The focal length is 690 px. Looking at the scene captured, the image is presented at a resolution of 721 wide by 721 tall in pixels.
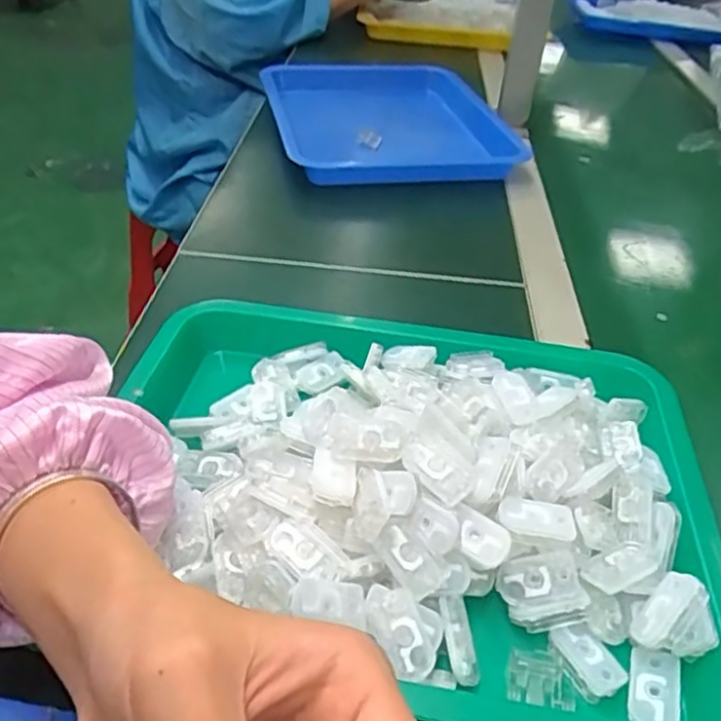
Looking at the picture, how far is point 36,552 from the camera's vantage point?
0.243 m

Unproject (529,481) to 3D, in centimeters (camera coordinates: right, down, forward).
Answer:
(8.8, 6.3, 36.0)

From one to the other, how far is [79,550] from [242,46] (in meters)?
1.035

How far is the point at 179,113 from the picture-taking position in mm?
1222

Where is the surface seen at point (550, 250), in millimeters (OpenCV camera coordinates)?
(175, -101, 637)

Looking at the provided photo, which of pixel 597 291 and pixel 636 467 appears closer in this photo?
pixel 636 467

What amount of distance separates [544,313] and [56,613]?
521mm

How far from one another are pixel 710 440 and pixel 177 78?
3.423 feet

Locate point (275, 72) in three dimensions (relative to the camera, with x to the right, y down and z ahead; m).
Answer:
(-0.110, -0.372, 0.897)

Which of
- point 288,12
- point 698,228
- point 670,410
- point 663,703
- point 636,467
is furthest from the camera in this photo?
point 288,12

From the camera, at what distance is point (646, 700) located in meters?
0.303

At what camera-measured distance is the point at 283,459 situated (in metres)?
0.366

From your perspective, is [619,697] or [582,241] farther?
[582,241]

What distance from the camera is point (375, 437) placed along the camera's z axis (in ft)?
1.123

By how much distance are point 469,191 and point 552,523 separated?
47.6cm

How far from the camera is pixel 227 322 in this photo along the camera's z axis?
18.57 inches

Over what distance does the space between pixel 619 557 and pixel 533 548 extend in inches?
1.70

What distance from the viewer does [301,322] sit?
47.0 cm

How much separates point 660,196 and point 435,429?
729 mm

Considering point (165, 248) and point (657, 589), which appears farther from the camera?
point (165, 248)

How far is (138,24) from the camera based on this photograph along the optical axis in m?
1.190

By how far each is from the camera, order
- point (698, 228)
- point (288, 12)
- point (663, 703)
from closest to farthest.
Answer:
point (663, 703) → point (698, 228) → point (288, 12)

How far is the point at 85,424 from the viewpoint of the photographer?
0.278 meters
